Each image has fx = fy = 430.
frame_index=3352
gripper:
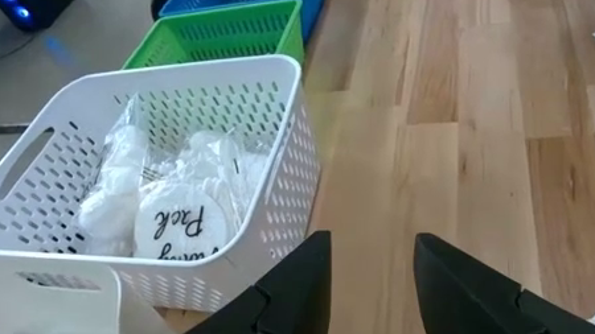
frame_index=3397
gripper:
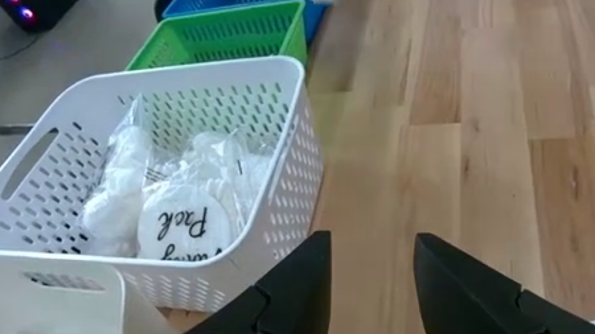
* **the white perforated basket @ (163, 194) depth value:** 10.5 inches
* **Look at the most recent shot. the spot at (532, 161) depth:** 10.4 inches
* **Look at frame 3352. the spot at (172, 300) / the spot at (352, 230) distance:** 4.6 inches
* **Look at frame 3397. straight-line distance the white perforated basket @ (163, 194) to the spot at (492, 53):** 10.9 inches
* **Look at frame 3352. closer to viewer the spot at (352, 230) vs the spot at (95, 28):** The spot at (352, 230)
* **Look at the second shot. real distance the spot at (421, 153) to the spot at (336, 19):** 8.5 inches
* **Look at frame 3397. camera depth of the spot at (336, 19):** 17.8 inches
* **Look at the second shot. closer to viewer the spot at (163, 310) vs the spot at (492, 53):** The spot at (163, 310)
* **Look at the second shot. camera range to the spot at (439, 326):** 3.3 inches
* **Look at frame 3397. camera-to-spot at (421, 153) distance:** 11.7 inches
